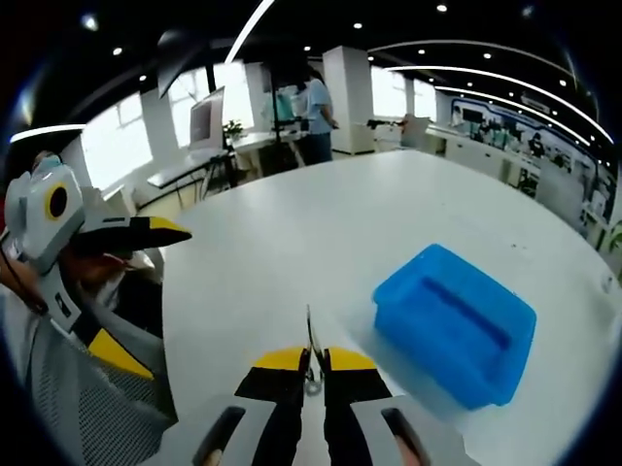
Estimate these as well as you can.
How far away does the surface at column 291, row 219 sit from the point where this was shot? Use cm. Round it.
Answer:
about 40 centimetres
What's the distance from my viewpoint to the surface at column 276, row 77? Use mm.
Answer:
about 1282 millimetres
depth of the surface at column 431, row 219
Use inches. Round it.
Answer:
about 14 inches
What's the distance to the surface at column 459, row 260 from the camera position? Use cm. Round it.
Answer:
about 20 centimetres
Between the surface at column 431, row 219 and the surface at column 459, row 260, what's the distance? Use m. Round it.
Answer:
about 0.19 metres
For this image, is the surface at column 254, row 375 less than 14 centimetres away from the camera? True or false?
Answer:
true
